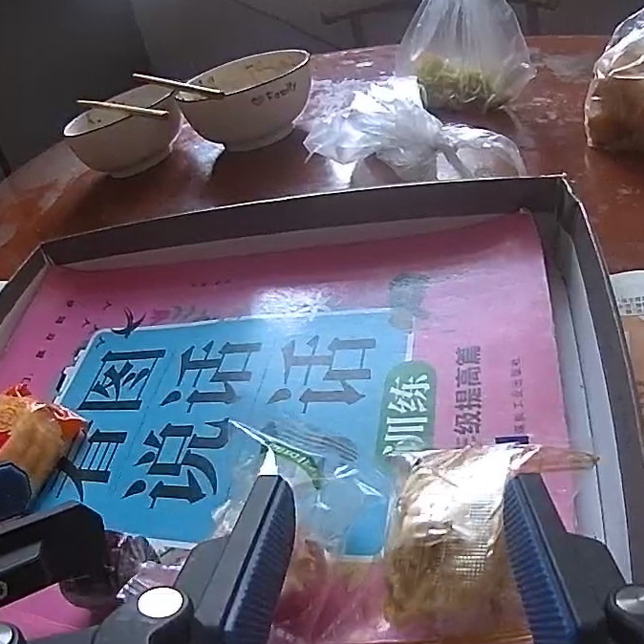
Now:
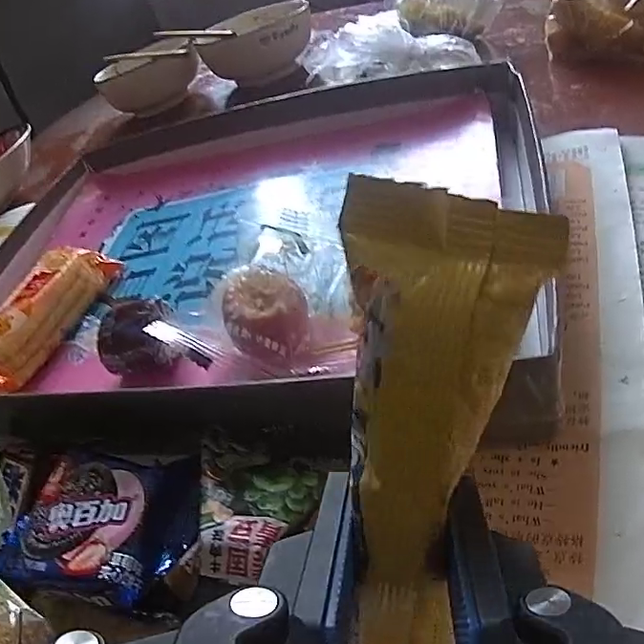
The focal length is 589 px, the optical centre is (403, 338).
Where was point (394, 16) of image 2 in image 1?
[412, 86]
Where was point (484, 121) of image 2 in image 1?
[533, 254]
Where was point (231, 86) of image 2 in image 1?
[218, 149]
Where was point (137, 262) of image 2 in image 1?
[103, 417]
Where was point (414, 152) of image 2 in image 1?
[444, 288]
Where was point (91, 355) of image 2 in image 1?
hidden
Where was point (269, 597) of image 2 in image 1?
on the gripper
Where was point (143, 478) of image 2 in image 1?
out of view
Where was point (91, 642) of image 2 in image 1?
on the gripper
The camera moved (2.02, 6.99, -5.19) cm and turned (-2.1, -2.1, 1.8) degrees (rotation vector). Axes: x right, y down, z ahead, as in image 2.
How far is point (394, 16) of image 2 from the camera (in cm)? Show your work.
Match in image 1: (412, 86)
Lens distortion: too large to triangulate
Depth by eye ≈ 37.3 cm
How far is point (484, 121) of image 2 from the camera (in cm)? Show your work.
Match in image 1: (533, 254)
Lens distortion: too large to triangulate
Depth by eye ≈ 29.3 cm
